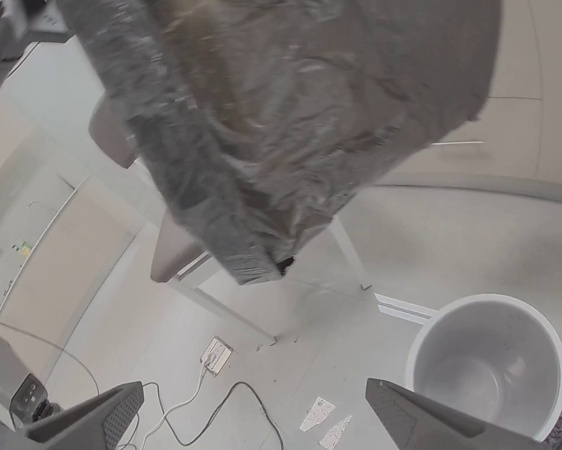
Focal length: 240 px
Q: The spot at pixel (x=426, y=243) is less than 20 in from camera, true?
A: no
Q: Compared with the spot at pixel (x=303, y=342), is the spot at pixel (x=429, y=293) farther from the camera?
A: no
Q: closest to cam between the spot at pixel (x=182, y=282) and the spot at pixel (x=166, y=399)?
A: spot at pixel (x=182, y=282)
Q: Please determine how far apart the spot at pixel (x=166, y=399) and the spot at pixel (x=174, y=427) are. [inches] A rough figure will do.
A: 5
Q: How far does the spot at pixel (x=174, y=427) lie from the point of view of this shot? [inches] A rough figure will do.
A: 23
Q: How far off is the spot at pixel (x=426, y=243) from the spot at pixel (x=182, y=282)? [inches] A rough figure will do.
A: 26
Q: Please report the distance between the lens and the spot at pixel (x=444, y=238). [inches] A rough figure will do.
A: 25
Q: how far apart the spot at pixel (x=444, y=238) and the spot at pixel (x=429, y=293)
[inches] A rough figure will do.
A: 7
